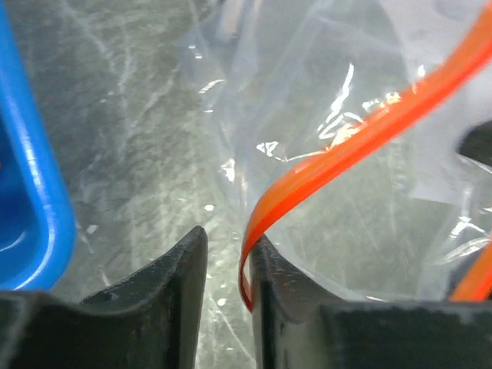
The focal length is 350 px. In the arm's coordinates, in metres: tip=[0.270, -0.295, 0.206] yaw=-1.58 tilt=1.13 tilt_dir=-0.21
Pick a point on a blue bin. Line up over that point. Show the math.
Blue bin: at (2, 249)
Going straight down, the gripper lands at: (153, 248)
Offset right in the image ≈ -0.122 m
Offset up in the image ≈ -0.003 m
Image right, in the arm's axes = (cos(yaw), sin(yaw)) = (cos(-1.58), sin(-1.58)) = (-0.009, -1.000)
Image up, in the arm's axes = (-sin(yaw), cos(yaw)) = (1.000, -0.009)
Move = offset right · image right + offset up · image up = -0.122 · (-0.009, -1.000) + (-0.003) · (1.000, -0.009) = (-0.002, 0.122) m
Goal = tip + move = (0.270, -0.295) + (-0.002, 0.122) = (0.268, -0.173) m
Length of the move = √((-0.002)² + 0.122²) = 0.122 m
Lined up before moving (within 0.02 m)? 0.122 ≥ 0.02, so no
